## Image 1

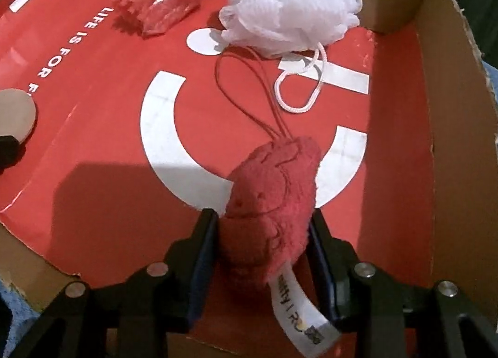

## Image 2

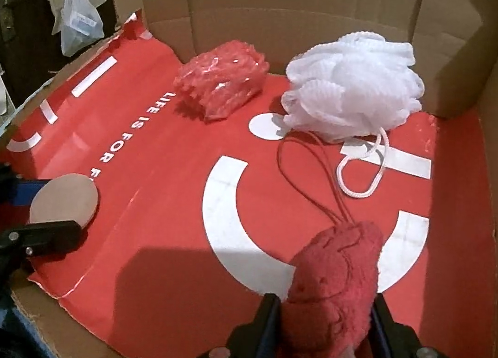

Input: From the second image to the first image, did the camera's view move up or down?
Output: down
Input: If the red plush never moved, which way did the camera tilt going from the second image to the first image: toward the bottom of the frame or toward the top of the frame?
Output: toward the bottom of the frame
